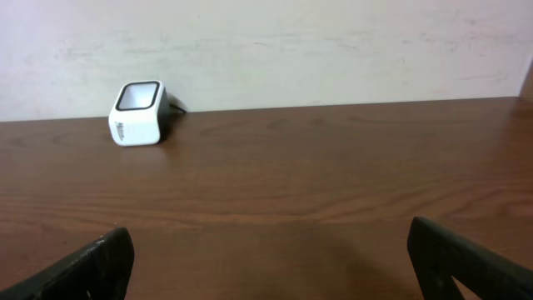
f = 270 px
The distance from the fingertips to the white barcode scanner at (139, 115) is 45 cm.
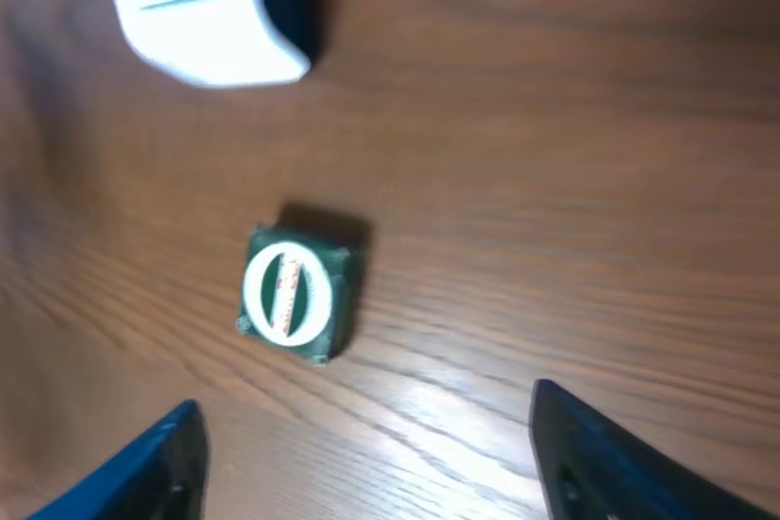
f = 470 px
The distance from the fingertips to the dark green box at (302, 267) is 16 cm.
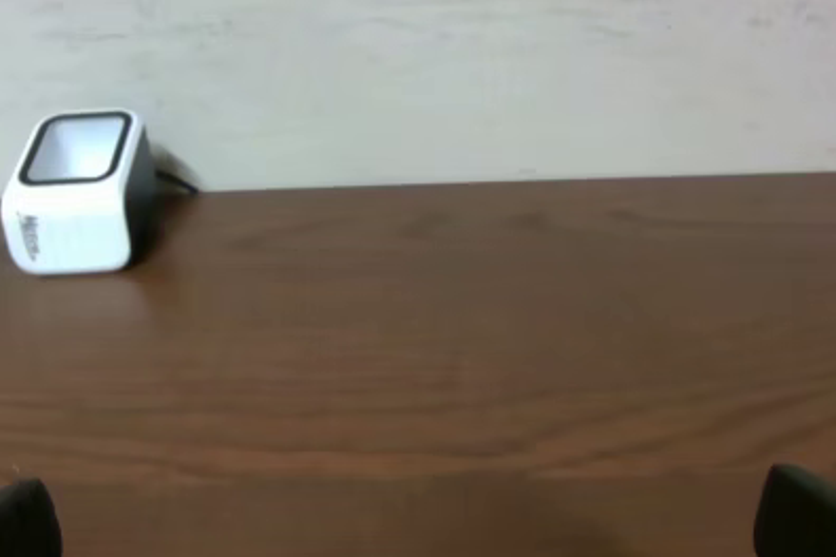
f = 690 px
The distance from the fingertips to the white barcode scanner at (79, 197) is 45 cm.
